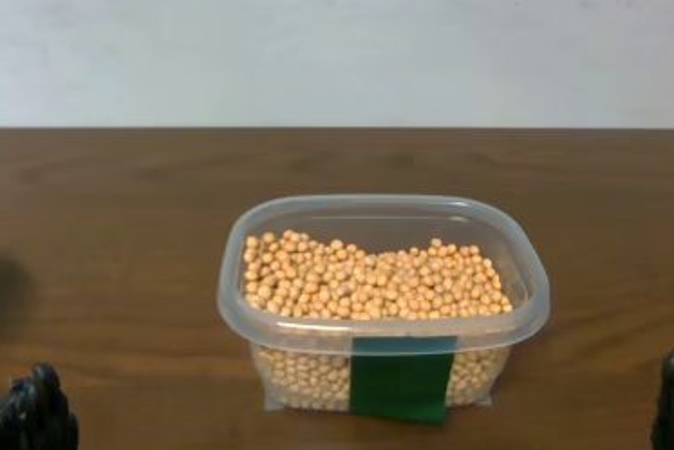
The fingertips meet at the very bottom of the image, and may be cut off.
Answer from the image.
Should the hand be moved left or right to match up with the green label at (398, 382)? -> right
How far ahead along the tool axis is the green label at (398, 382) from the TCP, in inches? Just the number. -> 5.7
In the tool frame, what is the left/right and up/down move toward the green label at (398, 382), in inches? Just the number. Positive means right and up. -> [0.8, -4.4]
